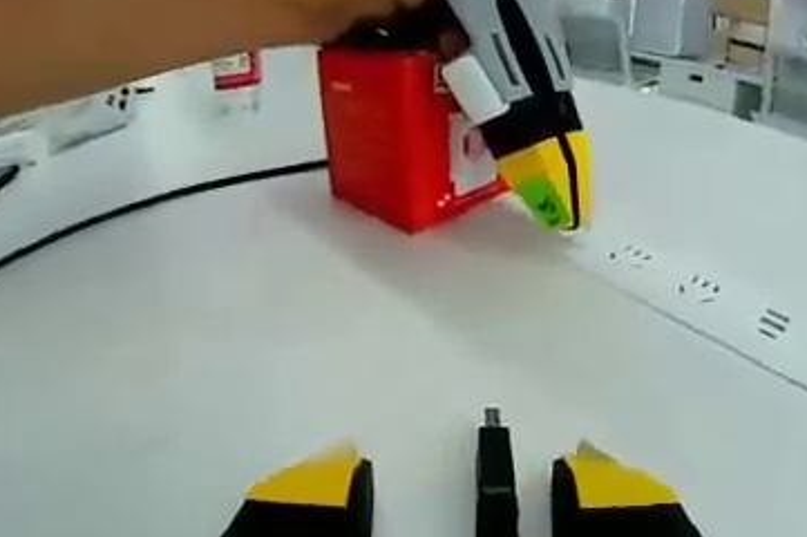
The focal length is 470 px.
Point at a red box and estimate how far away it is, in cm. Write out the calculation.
Location: (410, 159)
Edges: (349, 49), (436, 223)
Span in the image = √((436 − 349)² + (223 − 49)²) = 195 px
Real span ≈ 10.9 cm
Distance = focal length × real span / span in the image = 470 × 10.9 / 195 = 26.3 cm
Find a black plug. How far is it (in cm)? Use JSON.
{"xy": [499, 513], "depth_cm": 9.2}
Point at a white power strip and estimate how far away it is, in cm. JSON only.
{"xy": [716, 305], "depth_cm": 20.4}
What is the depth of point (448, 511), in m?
0.114
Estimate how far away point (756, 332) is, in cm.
18.4
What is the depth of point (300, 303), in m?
0.201
